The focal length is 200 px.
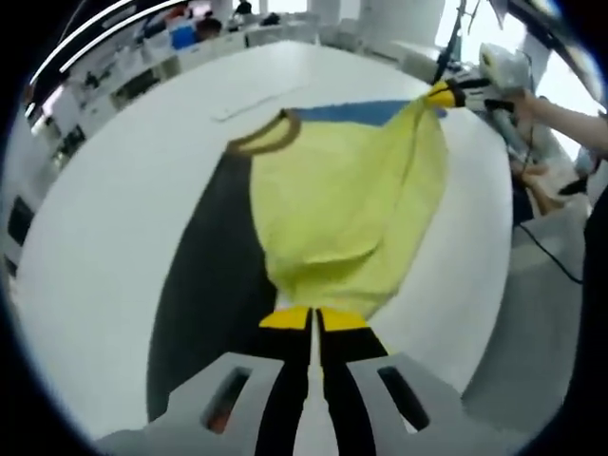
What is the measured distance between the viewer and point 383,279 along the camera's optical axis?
0.20 metres

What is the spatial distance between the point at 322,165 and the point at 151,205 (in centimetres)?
25.9

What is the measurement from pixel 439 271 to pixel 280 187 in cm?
22.2

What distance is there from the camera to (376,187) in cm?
25.6

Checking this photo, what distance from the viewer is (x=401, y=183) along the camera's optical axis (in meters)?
0.26

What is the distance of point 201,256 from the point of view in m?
0.20

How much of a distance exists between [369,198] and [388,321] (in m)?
0.15

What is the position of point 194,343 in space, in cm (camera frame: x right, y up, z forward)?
(-11.7, -12.0, 14.8)

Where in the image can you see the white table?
(104, 218)

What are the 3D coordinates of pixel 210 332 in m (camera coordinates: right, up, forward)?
(-0.099, -0.107, 0.157)

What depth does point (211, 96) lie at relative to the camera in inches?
15.37

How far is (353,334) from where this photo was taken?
76mm

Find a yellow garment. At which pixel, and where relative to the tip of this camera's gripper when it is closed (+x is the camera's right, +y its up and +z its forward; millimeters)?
(342, 204), offset (38, 71, 114)

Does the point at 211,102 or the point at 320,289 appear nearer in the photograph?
the point at 320,289

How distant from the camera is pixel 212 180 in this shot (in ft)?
0.81

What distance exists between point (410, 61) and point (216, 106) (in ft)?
7.08

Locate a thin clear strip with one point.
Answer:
[256,103]

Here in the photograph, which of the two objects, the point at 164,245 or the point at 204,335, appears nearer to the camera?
the point at 204,335

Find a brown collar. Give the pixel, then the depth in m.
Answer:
(266,138), 0.295 m

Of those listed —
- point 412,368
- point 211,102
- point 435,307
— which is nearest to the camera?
point 412,368

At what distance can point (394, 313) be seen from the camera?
7.05 inches
